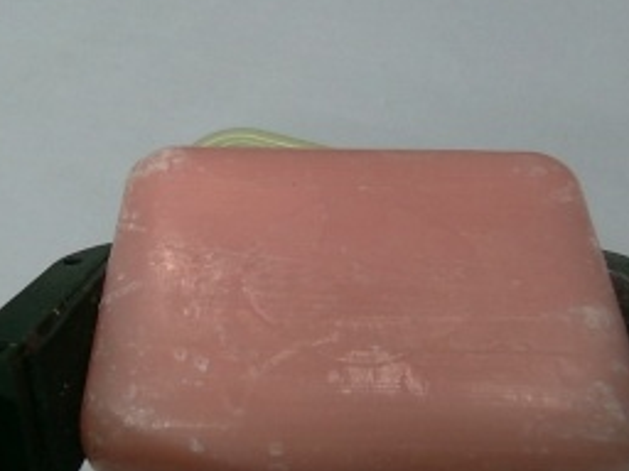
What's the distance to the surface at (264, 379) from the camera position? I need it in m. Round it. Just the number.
0.07
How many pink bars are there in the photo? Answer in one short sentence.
There is one pink bar.
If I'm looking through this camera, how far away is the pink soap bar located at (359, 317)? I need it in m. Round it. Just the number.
0.07
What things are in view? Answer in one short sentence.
A pink soap-like bar, dark gripper parts at the sides, and part of a pale yellow-green object behind the bar are in view.
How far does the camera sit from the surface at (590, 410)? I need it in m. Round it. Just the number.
0.07
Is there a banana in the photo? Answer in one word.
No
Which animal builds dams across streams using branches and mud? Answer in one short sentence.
Beavers build dams across streams using branches and mud.
